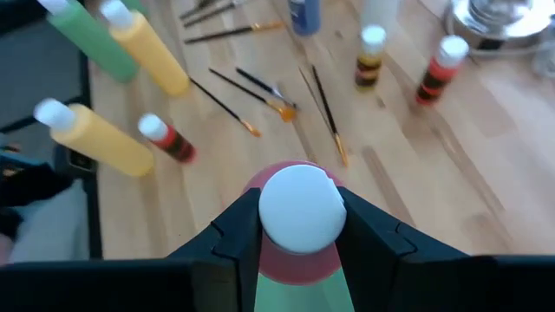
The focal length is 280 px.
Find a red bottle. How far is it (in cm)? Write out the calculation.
Location: (160, 133)
Edges: (160, 147), (174, 128)
Apparent size = √((174 - 160)² + (147 - 128)²) = 24 px
True size ≈ 3.0 cm
Depth = focal length · true size / apparent size = 280 · 3.0 / 24 = 35.0 cm
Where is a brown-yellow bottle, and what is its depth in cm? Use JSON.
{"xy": [81, 131], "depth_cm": 31.4}
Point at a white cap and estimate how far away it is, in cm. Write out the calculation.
Location: (301, 209)
Edges: (279, 170), (322, 248)
Apparent size = √((322 - 279)² + (248 - 170)²) = 89 px
True size ≈ 2.7 cm
Depth = focal length · true size / apparent size = 280 · 2.7 / 89 = 8.5 cm
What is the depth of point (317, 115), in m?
0.416
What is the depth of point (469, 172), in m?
0.348
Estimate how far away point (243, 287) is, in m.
0.070
